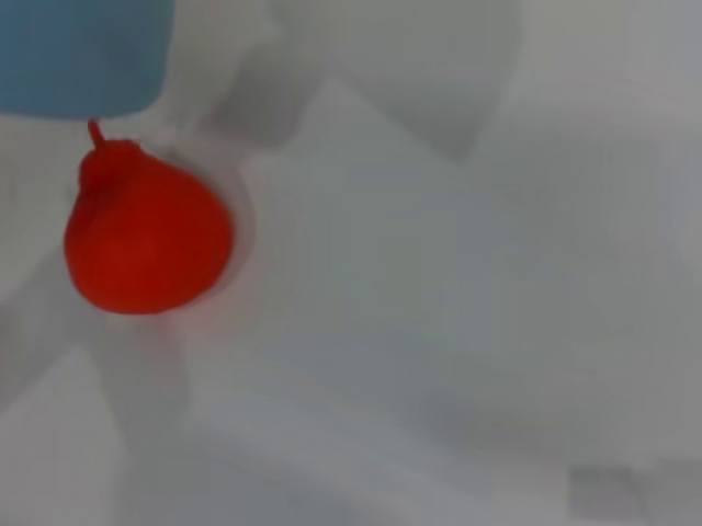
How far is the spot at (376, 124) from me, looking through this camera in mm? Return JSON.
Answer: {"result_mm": 315}
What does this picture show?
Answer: A red, pear-shaped object with a short stem sits on a pale grey surface, with part of a blue object at the upper left.
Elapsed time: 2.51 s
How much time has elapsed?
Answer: The elapsed time is 2.51 s.
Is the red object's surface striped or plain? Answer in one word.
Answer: Plain
